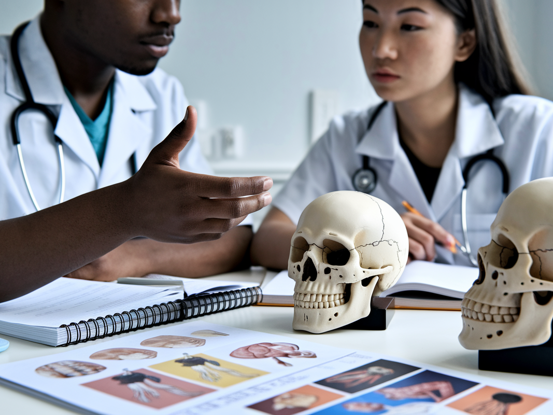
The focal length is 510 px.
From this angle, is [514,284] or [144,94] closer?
[514,284]

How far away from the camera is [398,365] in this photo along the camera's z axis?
53cm

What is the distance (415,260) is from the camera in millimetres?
1112

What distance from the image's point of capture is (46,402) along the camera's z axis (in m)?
0.46

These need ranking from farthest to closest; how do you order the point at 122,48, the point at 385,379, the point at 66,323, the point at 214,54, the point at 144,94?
1. the point at 214,54
2. the point at 144,94
3. the point at 122,48
4. the point at 66,323
5. the point at 385,379

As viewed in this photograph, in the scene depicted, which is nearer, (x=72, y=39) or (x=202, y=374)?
(x=202, y=374)

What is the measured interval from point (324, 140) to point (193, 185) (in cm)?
91

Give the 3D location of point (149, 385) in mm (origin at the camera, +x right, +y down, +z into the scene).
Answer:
(-118, 164, 477)

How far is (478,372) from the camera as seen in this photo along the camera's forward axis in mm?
524

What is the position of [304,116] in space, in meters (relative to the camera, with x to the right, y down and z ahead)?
(0.12, -0.38, 2.16)

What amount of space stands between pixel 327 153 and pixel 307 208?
830 millimetres

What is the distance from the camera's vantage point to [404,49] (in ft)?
4.03

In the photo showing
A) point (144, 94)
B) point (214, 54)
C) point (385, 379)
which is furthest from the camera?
point (214, 54)

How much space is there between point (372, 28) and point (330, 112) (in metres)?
0.86

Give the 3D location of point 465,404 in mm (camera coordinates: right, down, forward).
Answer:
(161, 168, 433)

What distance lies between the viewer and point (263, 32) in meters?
2.12

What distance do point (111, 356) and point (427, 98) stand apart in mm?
1098

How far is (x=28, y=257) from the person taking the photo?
29.5 inches

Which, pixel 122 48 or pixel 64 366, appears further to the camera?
pixel 122 48

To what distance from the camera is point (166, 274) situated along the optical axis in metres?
1.09

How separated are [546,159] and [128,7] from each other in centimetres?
107

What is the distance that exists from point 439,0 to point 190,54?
115 centimetres

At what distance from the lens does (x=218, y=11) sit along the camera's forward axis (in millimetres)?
2089
